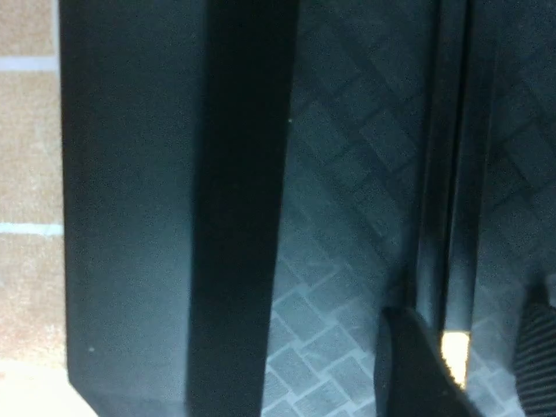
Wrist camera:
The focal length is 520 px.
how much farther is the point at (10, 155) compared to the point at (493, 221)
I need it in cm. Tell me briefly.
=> The point at (10, 155) sits 2.3 centimetres further back.
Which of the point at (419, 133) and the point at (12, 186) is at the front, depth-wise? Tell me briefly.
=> That's the point at (419, 133).
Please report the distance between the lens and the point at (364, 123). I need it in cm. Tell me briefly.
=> That's 10.7 centimetres.
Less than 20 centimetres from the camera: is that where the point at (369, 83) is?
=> yep
